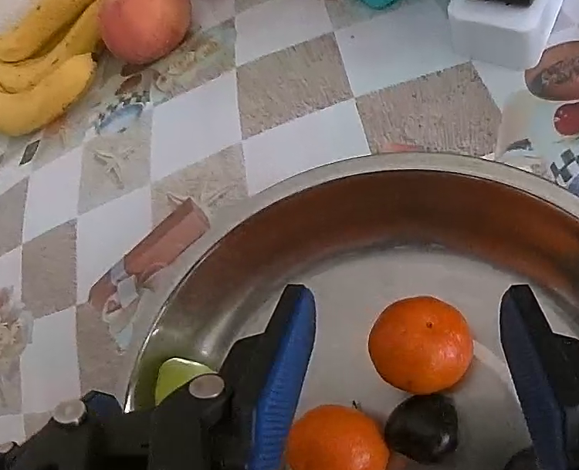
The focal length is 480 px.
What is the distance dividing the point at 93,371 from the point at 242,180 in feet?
0.459

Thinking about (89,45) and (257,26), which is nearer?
(257,26)

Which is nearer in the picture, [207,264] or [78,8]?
[207,264]

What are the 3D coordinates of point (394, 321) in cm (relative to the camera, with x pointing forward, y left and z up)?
(16.0, -3.5, -3.0)

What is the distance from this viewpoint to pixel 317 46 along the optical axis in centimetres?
26.9

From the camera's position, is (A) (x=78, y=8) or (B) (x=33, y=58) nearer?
(A) (x=78, y=8)

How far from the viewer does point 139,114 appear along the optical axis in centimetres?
31.3

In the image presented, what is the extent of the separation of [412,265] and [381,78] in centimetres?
10.8

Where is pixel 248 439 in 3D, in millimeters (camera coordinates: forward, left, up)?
(76, 8, -35)

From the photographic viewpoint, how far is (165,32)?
1.012 feet

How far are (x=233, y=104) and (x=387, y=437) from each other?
0.663ft

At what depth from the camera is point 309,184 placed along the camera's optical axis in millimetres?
193

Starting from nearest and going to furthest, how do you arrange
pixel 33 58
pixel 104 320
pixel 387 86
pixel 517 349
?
pixel 517 349
pixel 387 86
pixel 104 320
pixel 33 58

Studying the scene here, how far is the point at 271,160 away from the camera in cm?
24.6

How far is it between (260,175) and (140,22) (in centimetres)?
15.4

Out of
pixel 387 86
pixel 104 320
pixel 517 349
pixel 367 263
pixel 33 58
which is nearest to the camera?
pixel 517 349

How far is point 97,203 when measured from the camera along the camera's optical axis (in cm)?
29.6

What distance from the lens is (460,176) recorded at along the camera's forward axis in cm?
16.7

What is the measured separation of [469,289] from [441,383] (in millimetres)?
44

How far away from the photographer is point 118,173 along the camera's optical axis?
29.8 centimetres

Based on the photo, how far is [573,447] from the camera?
0.060m

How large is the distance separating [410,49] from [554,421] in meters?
0.223

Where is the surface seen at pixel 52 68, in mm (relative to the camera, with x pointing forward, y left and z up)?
(359, 214, 132)
